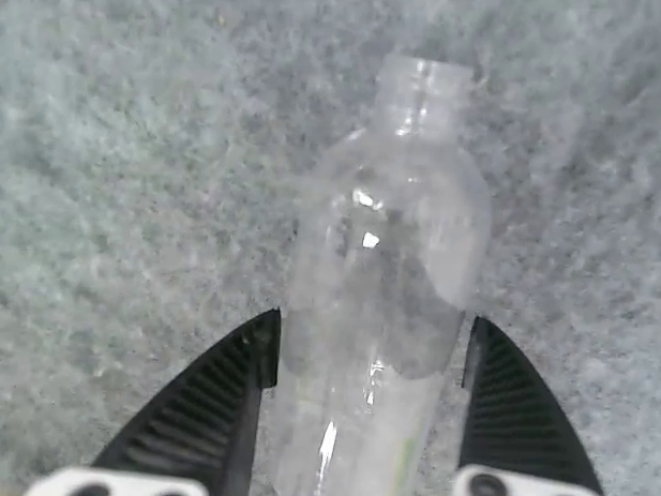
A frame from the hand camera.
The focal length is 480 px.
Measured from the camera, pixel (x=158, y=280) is 5.6 inches away.
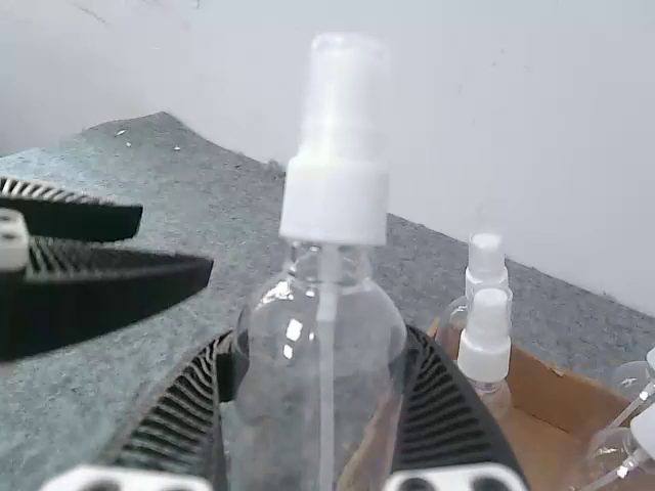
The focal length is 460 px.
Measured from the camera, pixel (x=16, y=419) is 13.3 inches away.
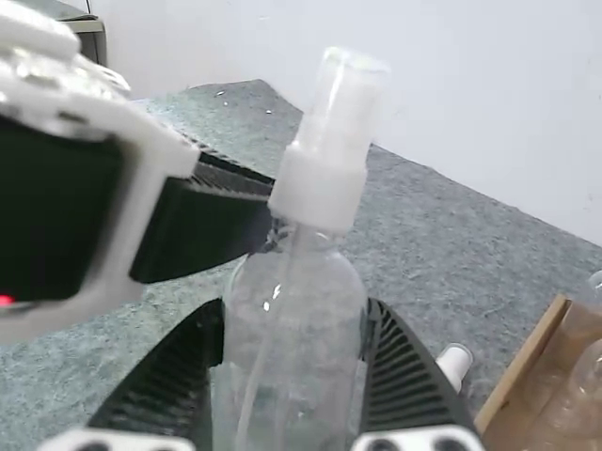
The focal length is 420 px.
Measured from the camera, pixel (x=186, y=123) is 19.5 inches away.
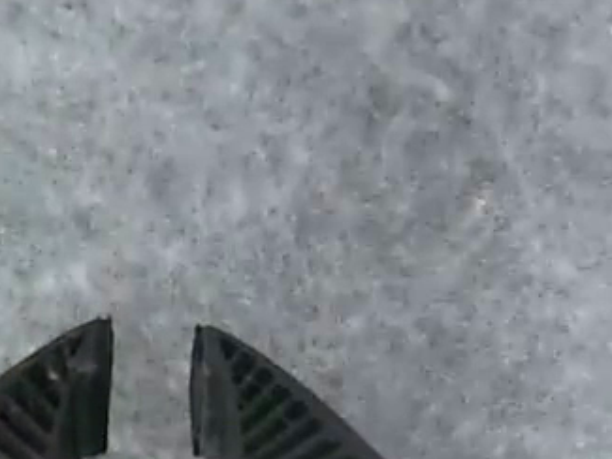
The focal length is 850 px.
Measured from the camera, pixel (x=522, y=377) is 5.9 inches away.
